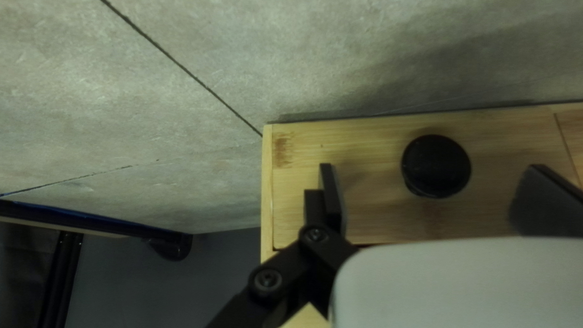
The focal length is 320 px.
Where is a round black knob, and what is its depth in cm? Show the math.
Pixel: (436, 165)
Endpoints: (436, 134), (436, 198)
Size in pixels = 198 − 134 = 64 px
Physical size ≈ 3.4 cm
Distance = focal length × physical size / size in pixels = 320 × 3.4 / 64 = 17.0 cm
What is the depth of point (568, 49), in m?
0.150
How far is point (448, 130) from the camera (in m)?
0.184
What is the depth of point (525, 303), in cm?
6.5
